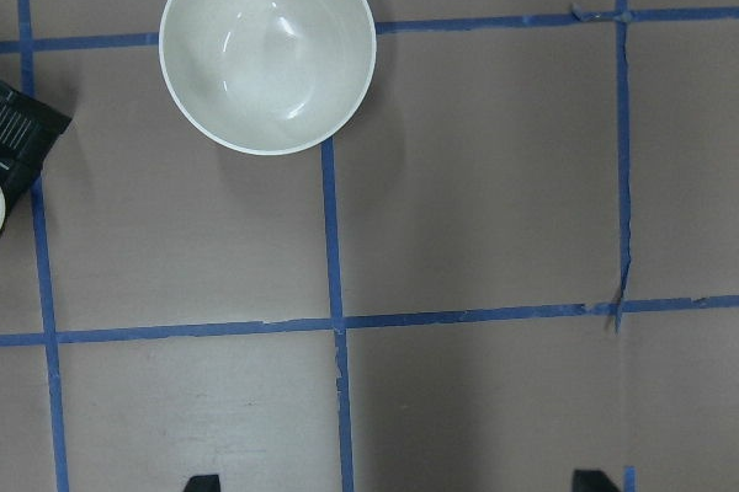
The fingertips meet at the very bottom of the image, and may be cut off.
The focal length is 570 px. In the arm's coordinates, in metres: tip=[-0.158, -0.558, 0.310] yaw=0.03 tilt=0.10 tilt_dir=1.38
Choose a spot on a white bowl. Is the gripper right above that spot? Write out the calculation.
White bowl: pixel (269, 63)
Going straight down, the gripper lands at: (358, 344)
Offset right in the picture: about -0.066 m
Offset up in the picture: about 0.227 m
Picture right, in the arm's axes = (cos(yaw), sin(yaw)) = (cos(0.03), sin(0.03)) = (1.000, 0.030)
Picture up, in the arm's axes = (-sin(yaw), cos(yaw)) = (-0.030, 1.000)
Move = offset right * picture right + offset up * picture up = -0.066 * (1.000, 0.030) + 0.227 * (-0.030, 1.000) = (-0.073, 0.225) m
New position = tip + move = (-0.158, -0.558) + (-0.073, 0.225) = (-0.231, -0.333) m
Distance to move = sqrt((-0.073)^2 + 0.225^2) = 0.237 m
Lined up (within 0.02 m)? 0.237 >= 0.02, so no
